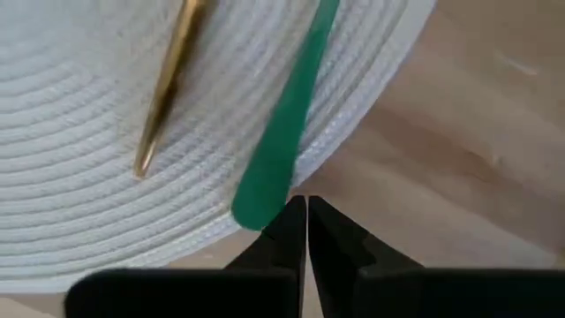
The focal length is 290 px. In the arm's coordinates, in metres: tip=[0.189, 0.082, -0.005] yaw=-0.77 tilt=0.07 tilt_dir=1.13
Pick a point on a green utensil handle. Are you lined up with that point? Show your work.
Green utensil handle: pixel (288, 132)
Going straight down, the gripper lands at: (308, 196)
Error right in the image ≈ -0.008 m
Error up in the image ≈ 0.027 m
Image right, in the arm's axes = (cos(yaw), sin(yaw)) = (cos(-0.77), sin(-0.77)) = (0.718, -0.696)
Image up, in the arm's axes = (-sin(yaw), cos(yaw)) = (0.696, 0.718)
Move = error right · image right + error up · image up = -0.008 · (0.718, -0.696) + 0.027 · (0.696, 0.718) = (0.013, 0.025) m
Target = tip + move = (0.189, 0.082) + (0.013, 0.025) = (0.202, 0.107) m
Distance to move = √(0.013² + 0.025²) = 0.028 m
Lined up (within 0.02 m)? 0.028 ≥ 0.02, so no
